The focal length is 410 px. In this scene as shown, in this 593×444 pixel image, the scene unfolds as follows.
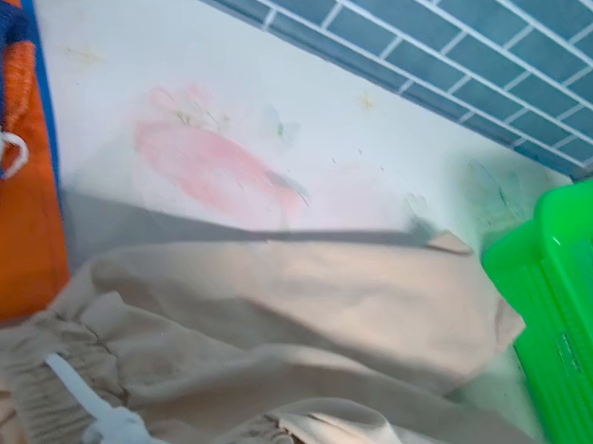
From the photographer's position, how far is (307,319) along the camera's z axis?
1.158 ft

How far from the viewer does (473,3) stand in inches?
20.14

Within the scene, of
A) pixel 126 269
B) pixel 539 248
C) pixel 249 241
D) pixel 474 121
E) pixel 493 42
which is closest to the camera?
pixel 126 269

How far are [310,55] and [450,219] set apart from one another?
265 millimetres

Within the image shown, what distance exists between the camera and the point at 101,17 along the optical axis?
0.374 metres

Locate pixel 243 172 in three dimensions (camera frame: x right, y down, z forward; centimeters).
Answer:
(-5.4, -4.2, 40.1)

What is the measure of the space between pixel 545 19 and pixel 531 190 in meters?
0.272

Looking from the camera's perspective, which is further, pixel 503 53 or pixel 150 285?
pixel 503 53

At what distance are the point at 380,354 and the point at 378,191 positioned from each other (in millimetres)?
194

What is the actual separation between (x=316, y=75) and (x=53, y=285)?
1.223 ft

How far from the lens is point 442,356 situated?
0.414m

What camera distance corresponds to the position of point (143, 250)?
0.962 feet

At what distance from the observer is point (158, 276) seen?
11.51 inches

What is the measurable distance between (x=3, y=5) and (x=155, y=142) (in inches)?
5.23

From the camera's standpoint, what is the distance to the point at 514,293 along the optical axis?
495mm

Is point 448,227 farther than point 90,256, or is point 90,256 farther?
point 448,227

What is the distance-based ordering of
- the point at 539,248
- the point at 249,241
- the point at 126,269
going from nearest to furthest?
the point at 126,269 < the point at 249,241 < the point at 539,248

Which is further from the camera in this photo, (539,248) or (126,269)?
(539,248)

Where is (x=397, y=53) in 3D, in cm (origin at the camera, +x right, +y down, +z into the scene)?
(12.2, -19.1, 56.0)

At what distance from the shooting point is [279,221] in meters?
0.404

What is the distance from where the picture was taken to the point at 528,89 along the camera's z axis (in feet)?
2.052

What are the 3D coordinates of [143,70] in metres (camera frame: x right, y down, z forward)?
(-0.142, -0.127, 0.378)

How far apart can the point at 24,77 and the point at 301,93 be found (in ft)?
0.933
